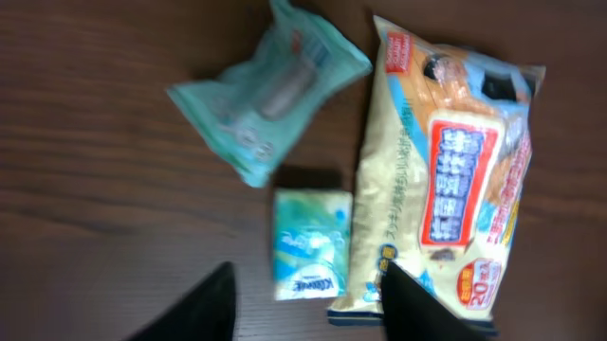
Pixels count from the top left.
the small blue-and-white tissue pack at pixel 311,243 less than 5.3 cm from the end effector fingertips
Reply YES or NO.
NO
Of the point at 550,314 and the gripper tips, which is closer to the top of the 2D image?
the gripper tips
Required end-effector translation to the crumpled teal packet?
left 2.1 cm, up 2.9 cm, forward 11.4 cm
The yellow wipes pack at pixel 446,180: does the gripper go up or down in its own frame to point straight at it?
down
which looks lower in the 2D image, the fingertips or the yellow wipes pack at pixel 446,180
the fingertips
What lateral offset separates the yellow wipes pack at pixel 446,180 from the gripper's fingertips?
right 9.6 cm
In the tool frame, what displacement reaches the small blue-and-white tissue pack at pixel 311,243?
right 0.5 cm, down 6.0 cm, forward 9.0 cm
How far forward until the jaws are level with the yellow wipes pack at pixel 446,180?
11.4 cm
